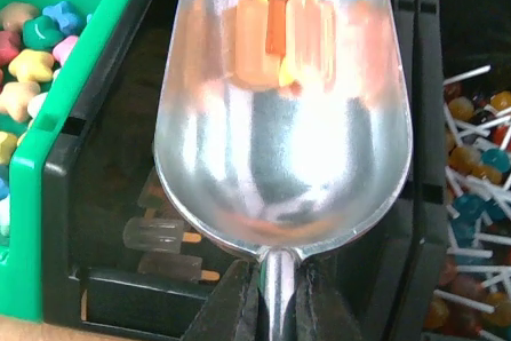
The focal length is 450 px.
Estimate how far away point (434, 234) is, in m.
0.135
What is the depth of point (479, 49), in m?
0.235
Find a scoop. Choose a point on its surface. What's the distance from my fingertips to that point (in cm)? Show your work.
Where the fingertips would meet: pixel (280, 287), depth ≈ 9.5 cm
Scoop: pixel (282, 177), depth ≈ 10.7 cm
Ahead = object depth - fingertip depth = 10.7 - 9.5 = 1.2 cm
Right of the fingertips ≈ 0.1 cm
Down from the fingertips ≈ -2.2 cm
Straight-line distance = √(ahead² + right² + down²) = √(1.2² + 0.1² + (-2.2)²) = 2.5 cm
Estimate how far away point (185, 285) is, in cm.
15.8
